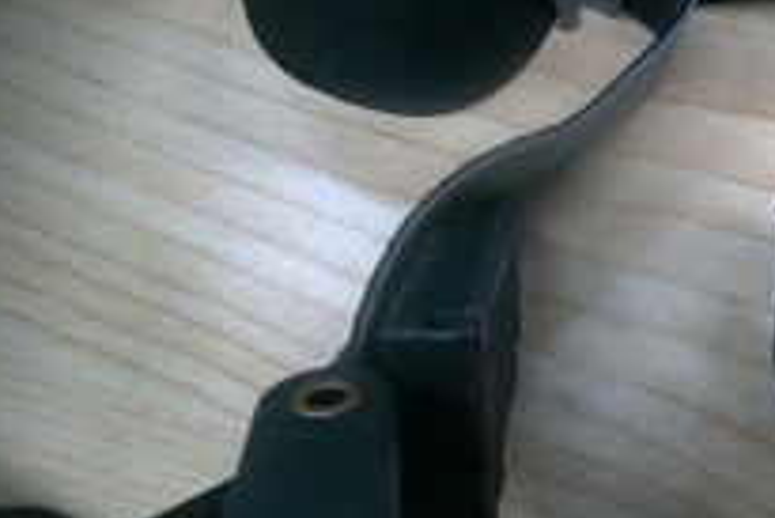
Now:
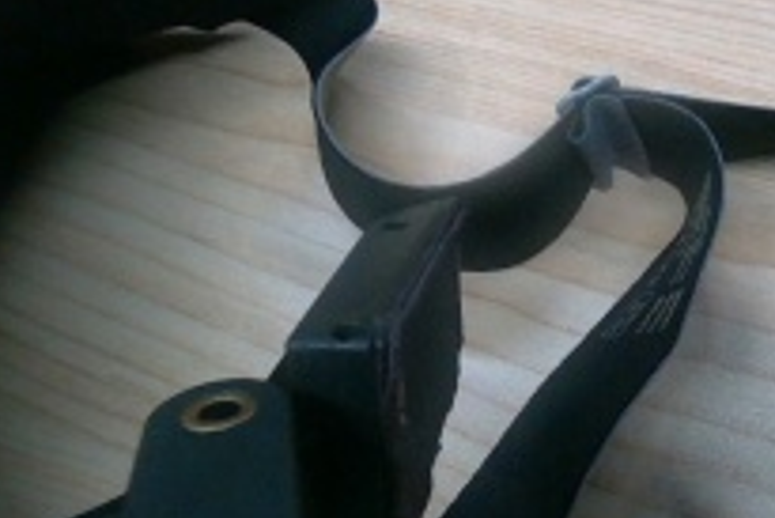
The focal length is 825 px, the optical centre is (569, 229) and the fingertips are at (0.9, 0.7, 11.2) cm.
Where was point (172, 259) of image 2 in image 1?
[62, 100]
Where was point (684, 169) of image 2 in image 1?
out of view
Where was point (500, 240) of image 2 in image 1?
[439, 71]
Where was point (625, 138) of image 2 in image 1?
out of view
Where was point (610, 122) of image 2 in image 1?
out of view
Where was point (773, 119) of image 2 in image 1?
out of view
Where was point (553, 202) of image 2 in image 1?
[502, 27]
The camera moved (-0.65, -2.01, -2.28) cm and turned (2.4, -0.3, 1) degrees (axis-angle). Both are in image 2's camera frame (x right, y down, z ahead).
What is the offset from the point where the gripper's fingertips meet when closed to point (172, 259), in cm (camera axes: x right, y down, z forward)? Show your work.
Same point in image 1: (62, 100)
Lens distortion: small
Corrected for the turn = (62, 100) rotated by (-2.4, 0.3, -1) degrees = (69, 144)
Shift in y = 144 - 259 = -115 px
Pixels from centre = 144 - 229 = -85 px
Depth = (focal length * move down - pixels from centre * move ahead) / shift = (825 * (-2.01) - (-85) * (-2.28)) / (-115) = (-1658.25 - 193.8) / (-115) = -1852.05 / (-115) = 16.1 cm
Right of the camera = (x - centre x) * depth / focal length = (172 - 569) * 16.1 / 825 = -7.7 cm
Down from the camera = (y - centre y) * depth / focal length = (259 - 229) * 16.1 / 825 = 0.6 cm
Offset = (right, down, depth) - fingertips = (-7.7, 0.6, 16.1) - (0.9, 0.7, 11.2) = (-8.6, -0.1, 4.9) cm
Is that point where the fingertips would close? no
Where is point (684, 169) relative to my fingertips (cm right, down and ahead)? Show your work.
Same point in image 1: out of view, so can't triangulate
Depth: about 15.5 cm
Right of the camera = (x - centre x) * depth / focal length = (684 - 569) * 15.5 / 825 = 2.2 cm
Down from the camera = (y - centre y) * depth / focal length = (169 - 229) * 15.5 / 825 = -1.1 cm
Offset = (right, down, depth) - fingertips = (2.2, -1.1, 15.5) - (0.9, 0.7, 11.2) = (1.3, -1.8, 4.3) cm
Is that point where the fingertips would close? no
